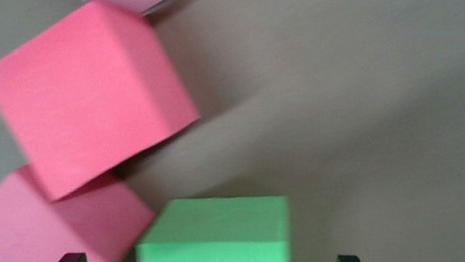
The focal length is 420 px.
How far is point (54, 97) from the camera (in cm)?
17.0
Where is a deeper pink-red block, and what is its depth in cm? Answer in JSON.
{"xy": [90, 93], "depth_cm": 16.8}
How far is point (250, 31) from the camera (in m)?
0.217
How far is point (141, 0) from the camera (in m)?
0.200
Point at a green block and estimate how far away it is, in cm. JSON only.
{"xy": [214, 257], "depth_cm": 17.2}
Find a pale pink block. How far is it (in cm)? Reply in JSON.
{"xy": [0, 253], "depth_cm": 18.4}
